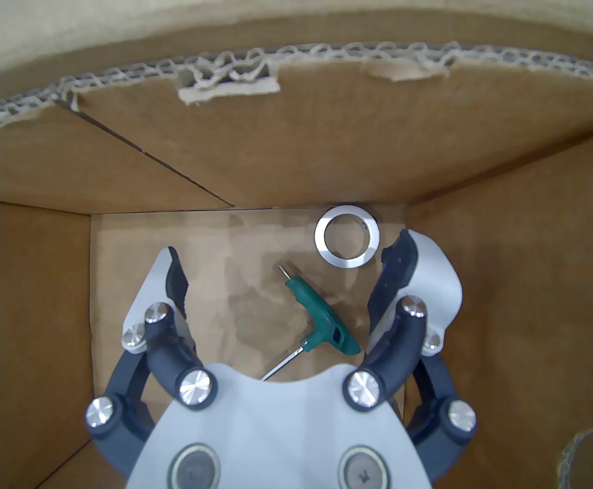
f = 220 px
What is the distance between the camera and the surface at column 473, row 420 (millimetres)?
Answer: The camera is 59 millimetres from the surface at column 473, row 420.
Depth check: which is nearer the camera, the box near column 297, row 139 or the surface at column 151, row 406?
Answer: That would be the box near column 297, row 139.
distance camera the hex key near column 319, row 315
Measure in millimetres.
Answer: Roughly 176 millimetres.
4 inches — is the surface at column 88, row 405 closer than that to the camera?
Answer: No
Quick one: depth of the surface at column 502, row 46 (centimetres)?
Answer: 4.1 centimetres from the camera.
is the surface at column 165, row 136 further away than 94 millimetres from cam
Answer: No
